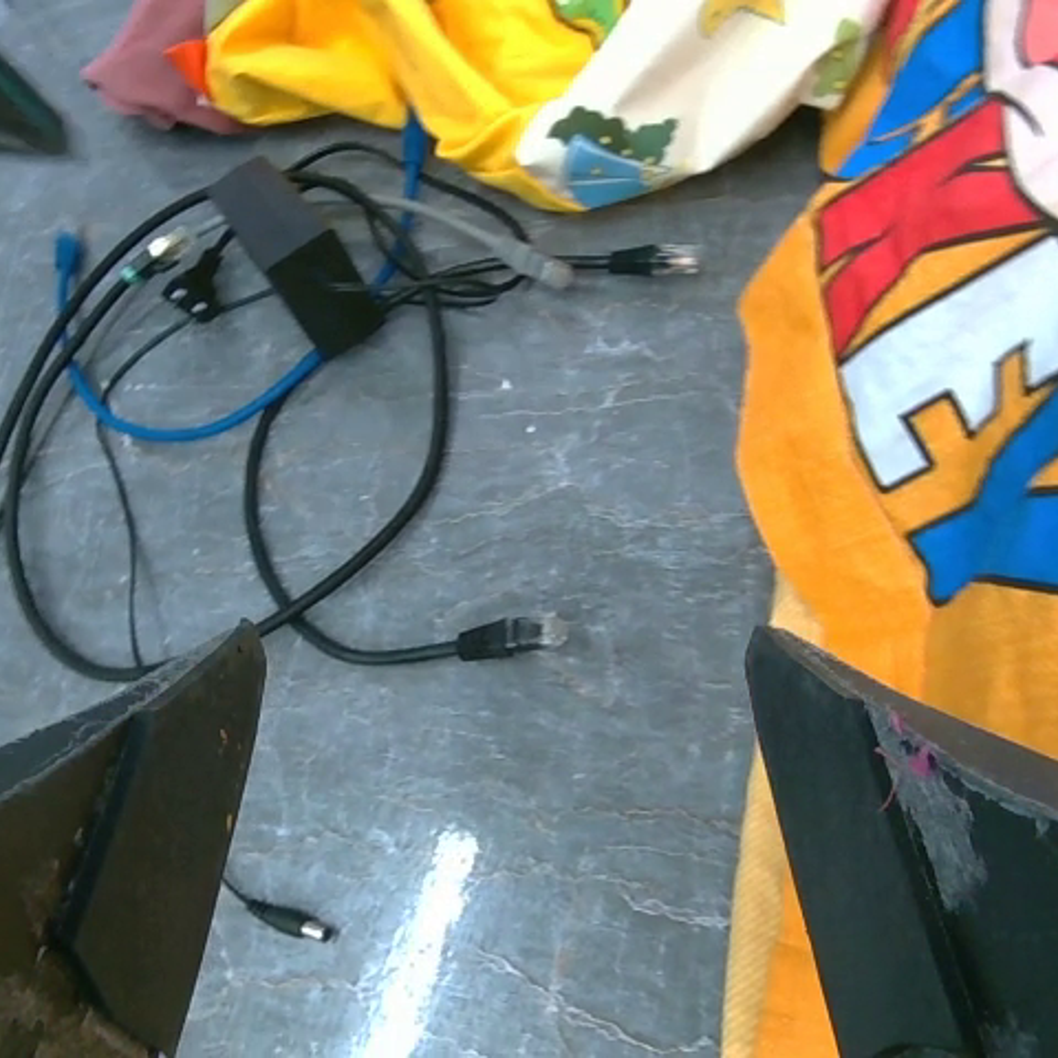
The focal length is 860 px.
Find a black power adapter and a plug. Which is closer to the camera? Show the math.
Black power adapter: at (278, 225), depth ≈ 39.9 cm
Plug: at (508, 638), depth ≈ 33.9 cm
Compare the depths: 33.9 < 39.9
Answer: plug
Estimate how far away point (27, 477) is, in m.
0.46
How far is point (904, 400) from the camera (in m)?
0.25
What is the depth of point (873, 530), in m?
0.27
